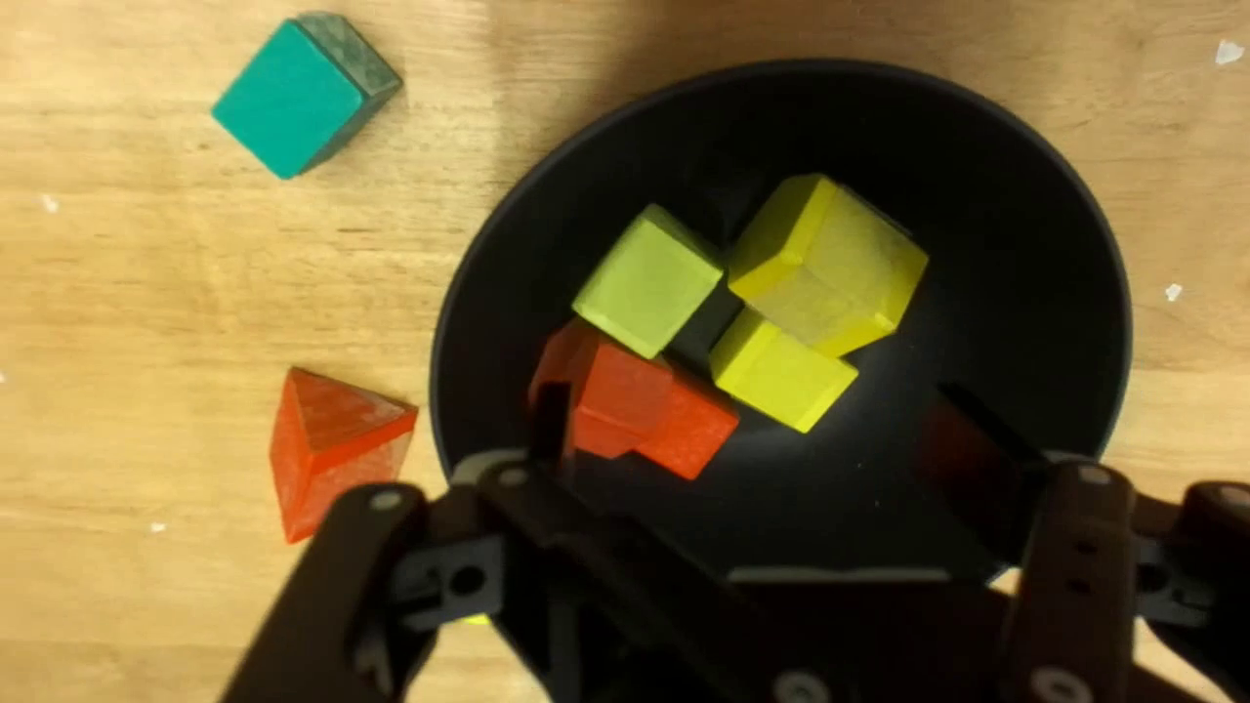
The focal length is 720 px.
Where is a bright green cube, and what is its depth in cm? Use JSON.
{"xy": [290, 98], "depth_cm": 17.3}
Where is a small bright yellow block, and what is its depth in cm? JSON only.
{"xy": [781, 378], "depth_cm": 22.0}
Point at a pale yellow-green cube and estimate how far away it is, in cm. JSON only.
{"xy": [647, 284], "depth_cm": 19.9}
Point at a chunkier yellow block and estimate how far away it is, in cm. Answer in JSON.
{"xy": [838, 266], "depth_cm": 18.6}
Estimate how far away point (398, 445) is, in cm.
25.5
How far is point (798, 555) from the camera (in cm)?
23.8
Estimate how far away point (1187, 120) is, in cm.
20.8
